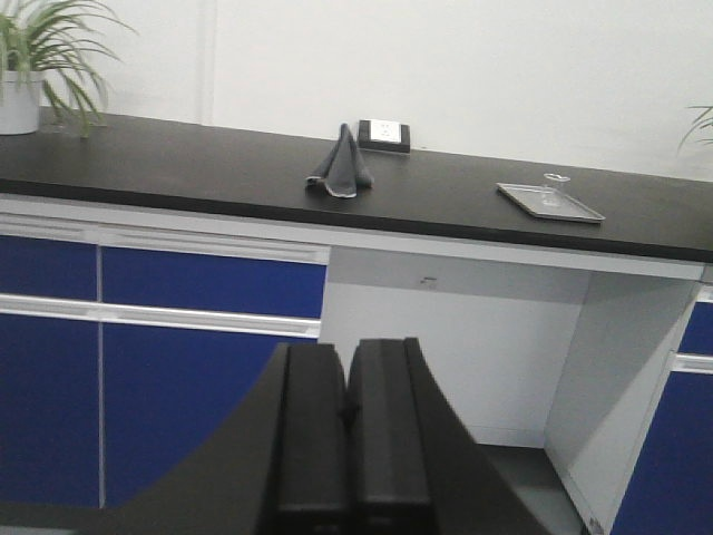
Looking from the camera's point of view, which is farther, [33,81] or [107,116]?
[107,116]

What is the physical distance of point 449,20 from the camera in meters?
1.522

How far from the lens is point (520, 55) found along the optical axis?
1.560 m

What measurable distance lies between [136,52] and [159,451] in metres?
1.049

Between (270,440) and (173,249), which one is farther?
(173,249)

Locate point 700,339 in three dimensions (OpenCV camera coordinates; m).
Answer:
(0.681, 0.182, 1.057)

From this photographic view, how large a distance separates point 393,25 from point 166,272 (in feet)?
3.176

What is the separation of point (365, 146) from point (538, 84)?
0.536 m

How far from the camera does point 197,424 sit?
1.068 m

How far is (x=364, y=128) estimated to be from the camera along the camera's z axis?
1564mm

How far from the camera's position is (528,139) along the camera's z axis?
5.390ft

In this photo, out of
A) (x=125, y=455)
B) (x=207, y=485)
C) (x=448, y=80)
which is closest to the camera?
(x=207, y=485)

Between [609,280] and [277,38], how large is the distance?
106.2cm

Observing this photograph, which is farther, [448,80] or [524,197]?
[448,80]

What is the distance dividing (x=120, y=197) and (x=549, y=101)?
4.090 feet

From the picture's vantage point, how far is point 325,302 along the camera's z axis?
1400 millimetres

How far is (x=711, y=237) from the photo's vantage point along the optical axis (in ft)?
3.452

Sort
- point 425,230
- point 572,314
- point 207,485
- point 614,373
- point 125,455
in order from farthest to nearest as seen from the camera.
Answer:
point 572,314 > point 614,373 > point 125,455 > point 425,230 > point 207,485

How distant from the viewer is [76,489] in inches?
43.04

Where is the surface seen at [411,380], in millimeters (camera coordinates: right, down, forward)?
(12, 24, 96)

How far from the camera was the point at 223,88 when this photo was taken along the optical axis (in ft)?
5.100

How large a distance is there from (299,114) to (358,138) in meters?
0.186

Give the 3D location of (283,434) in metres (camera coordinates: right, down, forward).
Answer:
(-0.009, 0.030, 0.086)
